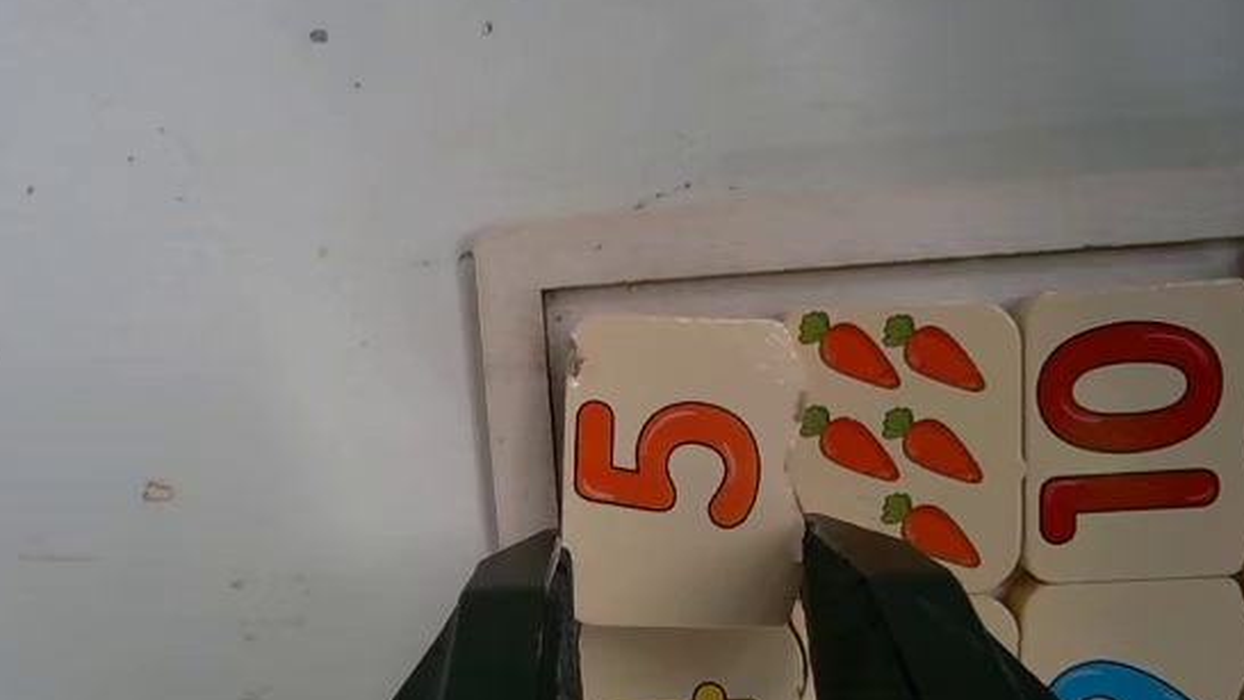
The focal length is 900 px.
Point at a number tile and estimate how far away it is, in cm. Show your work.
Position in the image: (680, 514)
Edges: (682, 318), (682, 625)
Size in the image = 625 − 318 = 307 px
Actual size ≈ 3.4 cm
Depth = focal length × actual size ÷ size in the image = 900 × 3.4 ÷ 307 = 10.0 cm
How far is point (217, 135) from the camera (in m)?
0.11
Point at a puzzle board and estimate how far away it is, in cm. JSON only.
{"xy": [989, 368], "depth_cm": 10.7}
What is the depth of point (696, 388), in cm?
10.0
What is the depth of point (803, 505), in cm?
11.1
